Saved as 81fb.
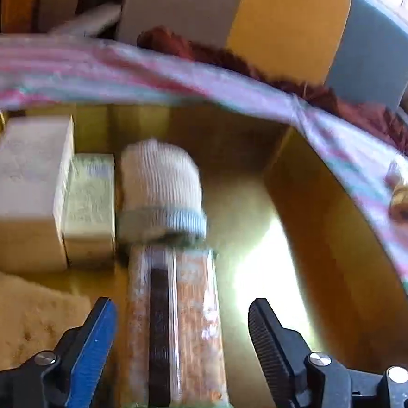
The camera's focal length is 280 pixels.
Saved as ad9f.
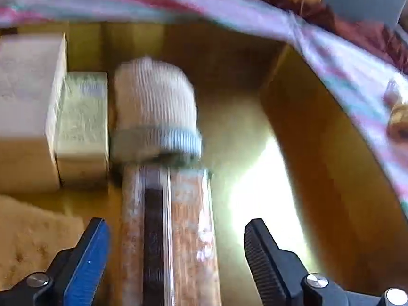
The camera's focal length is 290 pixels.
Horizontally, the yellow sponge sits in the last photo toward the left.
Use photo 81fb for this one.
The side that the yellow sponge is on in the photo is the left.
